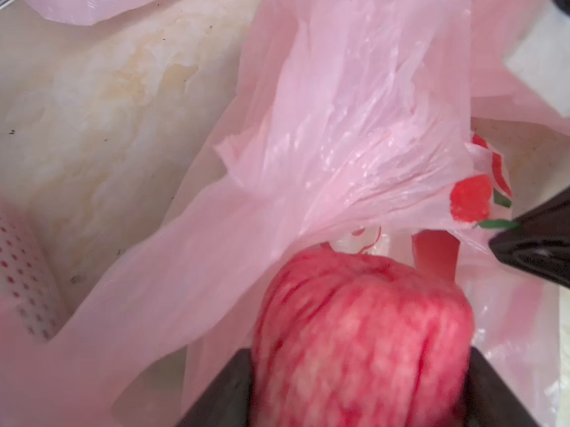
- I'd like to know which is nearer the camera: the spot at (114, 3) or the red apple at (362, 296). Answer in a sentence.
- Comparing how far the spot at (114, 3) and the red apple at (362, 296) are from the camera, the nearer is the red apple at (362, 296).
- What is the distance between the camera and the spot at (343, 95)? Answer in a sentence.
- The spot at (343, 95) is at a depth of 10.2 cm.
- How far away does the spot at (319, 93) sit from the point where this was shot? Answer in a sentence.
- From the viewpoint of this photo, the spot at (319, 93) is 9.9 cm away.
